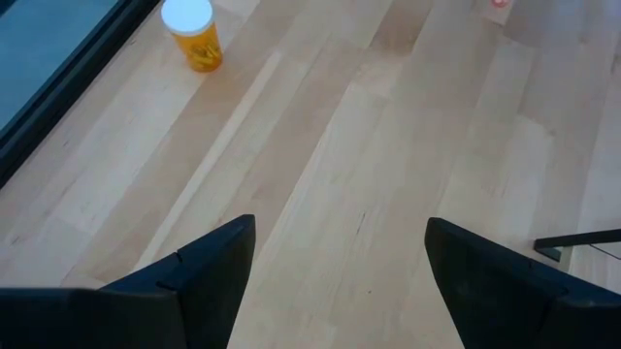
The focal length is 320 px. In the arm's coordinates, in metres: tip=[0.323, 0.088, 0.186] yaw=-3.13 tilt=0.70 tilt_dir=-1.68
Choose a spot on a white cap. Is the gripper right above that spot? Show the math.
White cap: pixel (179, 17)
Spot straight below the gripper: (304, 268)
Offset right in the image ≈ -0.120 m
Offset up in the image ≈ 0.213 m
Image right, in the arm's axes = (cos(yaw), sin(yaw)) = (cos(-3.13), sin(-3.13)) = (-1.000, -0.012)
Image up, in the arm's axes = (-sin(yaw), cos(yaw)) = (0.012, -1.000)
Move = offset right × image right + offset up × image up = -0.120 × (-1.000, -0.012) + 0.213 × (0.012, -1.000) = (0.123, -0.212) m
Goal = tip + move = (0.323, 0.088) + (0.123, -0.212) = (0.446, -0.124) m
Length of the move = √(0.123² + (-0.212)²) = 0.245 m
Lined up (within 0.02 m)? 0.245 ≥ 0.02, so no
